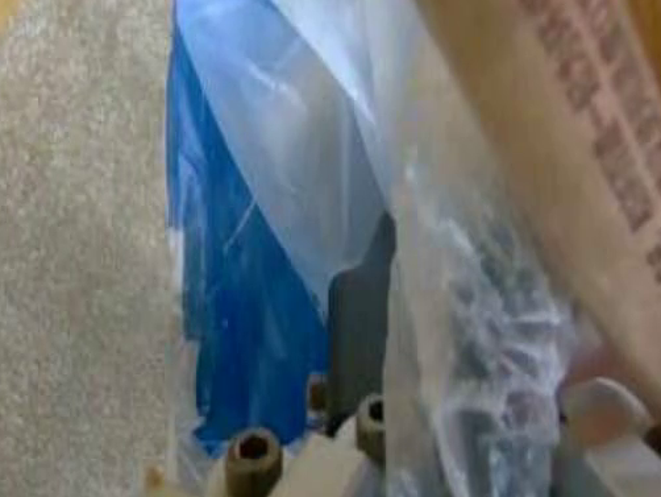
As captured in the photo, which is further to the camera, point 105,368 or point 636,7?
point 105,368

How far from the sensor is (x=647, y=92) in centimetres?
7.3

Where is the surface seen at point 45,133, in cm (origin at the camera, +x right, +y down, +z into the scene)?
(-20.4, -6.1, 46.7)

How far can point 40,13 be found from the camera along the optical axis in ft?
1.58

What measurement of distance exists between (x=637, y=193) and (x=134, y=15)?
1.652 ft

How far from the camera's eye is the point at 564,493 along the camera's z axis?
9.1cm

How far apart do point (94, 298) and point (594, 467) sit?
0.42 m

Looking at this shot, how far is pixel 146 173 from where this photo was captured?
497 millimetres

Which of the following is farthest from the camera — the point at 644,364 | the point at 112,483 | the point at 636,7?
the point at 112,483

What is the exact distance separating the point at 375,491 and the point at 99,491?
0.37 m

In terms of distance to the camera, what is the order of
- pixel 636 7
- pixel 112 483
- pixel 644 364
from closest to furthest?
pixel 636 7, pixel 644 364, pixel 112 483

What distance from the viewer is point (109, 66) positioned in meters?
0.50

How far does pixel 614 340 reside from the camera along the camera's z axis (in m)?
0.09

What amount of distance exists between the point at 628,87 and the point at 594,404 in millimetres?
39

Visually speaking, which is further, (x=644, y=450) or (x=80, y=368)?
(x=80, y=368)

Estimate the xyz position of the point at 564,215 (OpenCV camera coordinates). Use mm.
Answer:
(29, -3, 80)

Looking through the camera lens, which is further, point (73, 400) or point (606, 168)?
point (73, 400)

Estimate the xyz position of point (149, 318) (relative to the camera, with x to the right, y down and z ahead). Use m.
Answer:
(-0.130, 0.037, 0.466)

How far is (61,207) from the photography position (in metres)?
0.46

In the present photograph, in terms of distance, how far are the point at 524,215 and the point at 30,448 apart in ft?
1.31

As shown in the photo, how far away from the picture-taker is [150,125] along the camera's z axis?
1.673 feet

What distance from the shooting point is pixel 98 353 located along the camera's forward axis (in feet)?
1.45

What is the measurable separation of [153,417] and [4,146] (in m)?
0.17
